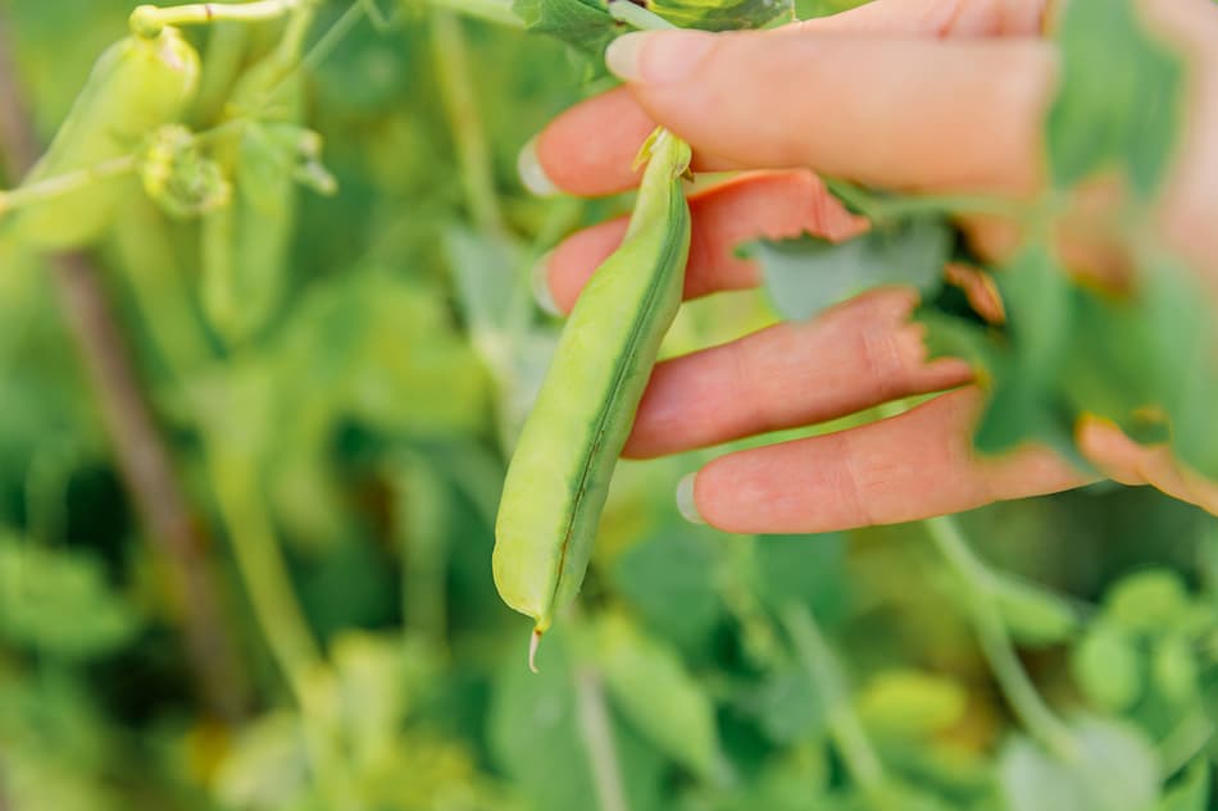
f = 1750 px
Q1. How far do you reckon the green leaf at (851,265) is from the pea pod at (594,399)? Answer in cm. Roughly is fine.
A1. 5

Q2. Check the length of the pea pod at (594,399). Answer in cm. Roughly is fine.
A2. 8

Q3. Across, is the pea pod at (594,399) bigger than 3 cm?
A3. nope

